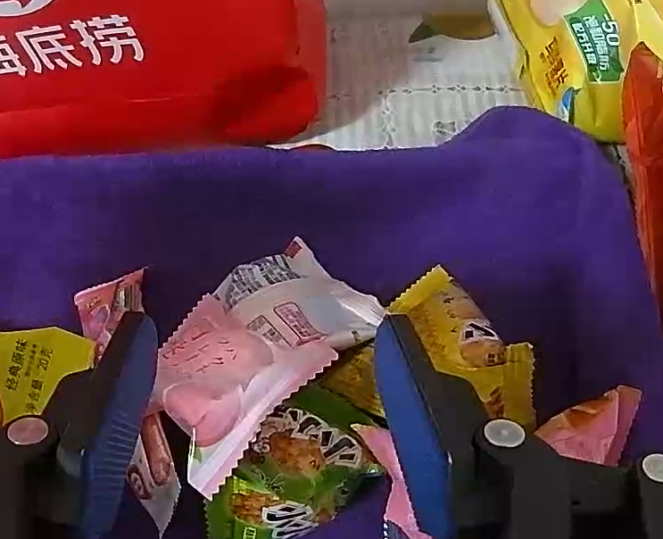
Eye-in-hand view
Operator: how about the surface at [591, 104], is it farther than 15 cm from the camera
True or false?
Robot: True.
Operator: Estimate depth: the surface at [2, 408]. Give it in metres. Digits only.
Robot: 0.142
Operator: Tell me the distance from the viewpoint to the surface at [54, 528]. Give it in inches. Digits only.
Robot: 2.5
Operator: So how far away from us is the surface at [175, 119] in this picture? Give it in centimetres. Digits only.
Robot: 24.7
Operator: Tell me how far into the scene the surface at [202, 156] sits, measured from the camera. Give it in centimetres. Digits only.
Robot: 23.4
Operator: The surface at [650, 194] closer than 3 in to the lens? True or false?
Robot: False.
